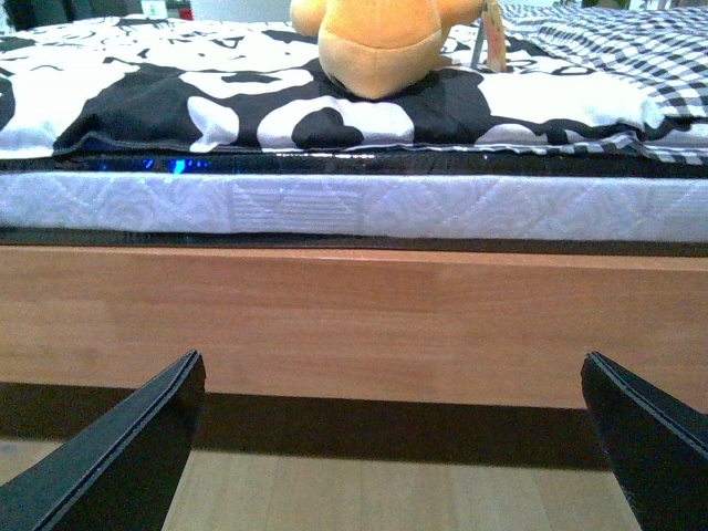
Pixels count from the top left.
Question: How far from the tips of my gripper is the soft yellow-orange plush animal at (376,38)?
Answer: About 31.0 cm from the soft yellow-orange plush animal at (376,38).

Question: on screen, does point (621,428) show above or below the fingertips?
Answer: Point (621,428) appears below the fingertips in the photo.

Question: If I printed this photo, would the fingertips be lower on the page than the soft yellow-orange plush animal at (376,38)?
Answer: Yes.

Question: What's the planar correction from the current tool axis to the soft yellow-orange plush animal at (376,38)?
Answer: Aligning the claw with the soft yellow-orange plush animal at (376,38) in the gripper's own frame takes 0.8 cm right and 5.6 cm up.

